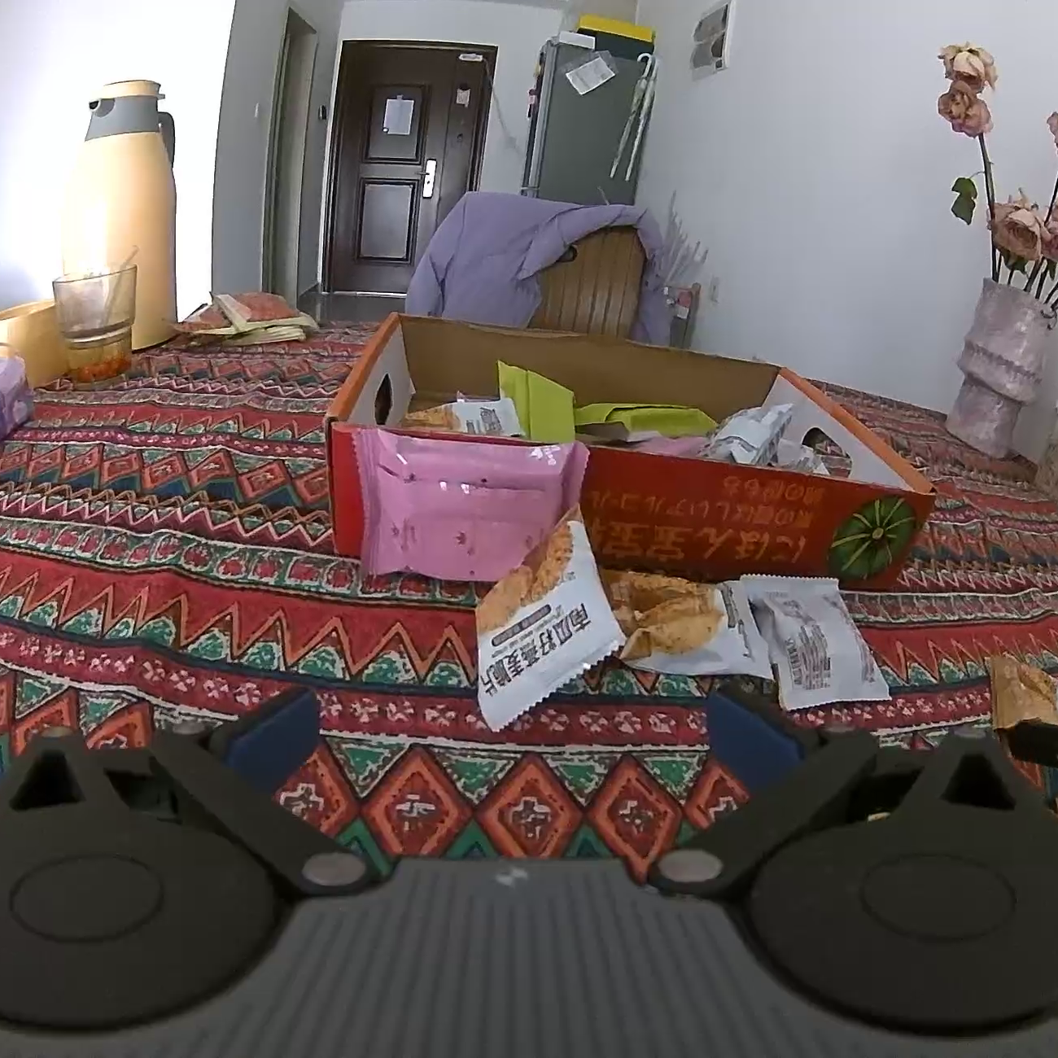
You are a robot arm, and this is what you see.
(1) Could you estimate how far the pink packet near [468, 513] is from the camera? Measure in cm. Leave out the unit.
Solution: 25.2
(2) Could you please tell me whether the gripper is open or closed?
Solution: The gripper is open.
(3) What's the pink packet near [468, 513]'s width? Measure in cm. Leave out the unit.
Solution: 8.5
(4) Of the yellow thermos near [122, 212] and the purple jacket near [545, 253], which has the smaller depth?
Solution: yellow thermos
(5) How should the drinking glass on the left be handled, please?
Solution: Gently and upright, to avoid spills
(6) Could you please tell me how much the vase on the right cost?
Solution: Can't tell its price from the photo
